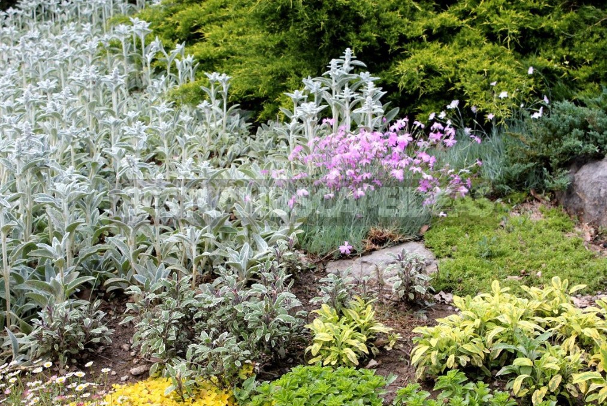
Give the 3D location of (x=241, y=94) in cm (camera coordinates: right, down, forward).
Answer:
(-65, -115, 662)

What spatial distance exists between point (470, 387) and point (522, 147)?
2.85 meters

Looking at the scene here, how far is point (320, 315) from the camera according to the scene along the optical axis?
11.9 feet

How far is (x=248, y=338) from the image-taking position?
11.3 feet

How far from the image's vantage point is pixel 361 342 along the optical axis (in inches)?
136

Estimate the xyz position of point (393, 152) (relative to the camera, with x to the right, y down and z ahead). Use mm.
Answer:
(711, -400, 4930)

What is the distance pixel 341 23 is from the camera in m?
6.23

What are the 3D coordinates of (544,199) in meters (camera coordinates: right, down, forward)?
(1.96, -0.03, 5.06)

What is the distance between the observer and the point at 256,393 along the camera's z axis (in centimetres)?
324

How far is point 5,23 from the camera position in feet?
33.3

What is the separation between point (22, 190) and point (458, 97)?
4.05m

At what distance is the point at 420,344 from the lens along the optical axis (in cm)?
325

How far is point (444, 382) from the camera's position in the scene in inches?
116

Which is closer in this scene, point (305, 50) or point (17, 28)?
point (305, 50)

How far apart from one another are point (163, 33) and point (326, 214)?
476cm

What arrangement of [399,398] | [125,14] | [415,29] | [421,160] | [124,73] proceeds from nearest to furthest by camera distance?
[399,398] → [421,160] → [415,29] → [124,73] → [125,14]

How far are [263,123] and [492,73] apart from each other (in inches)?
93.2

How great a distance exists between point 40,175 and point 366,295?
7.49ft

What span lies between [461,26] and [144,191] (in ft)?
12.5

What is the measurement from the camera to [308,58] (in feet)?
21.4

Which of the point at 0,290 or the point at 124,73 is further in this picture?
the point at 124,73

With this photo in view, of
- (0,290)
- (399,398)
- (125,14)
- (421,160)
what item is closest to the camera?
(399,398)
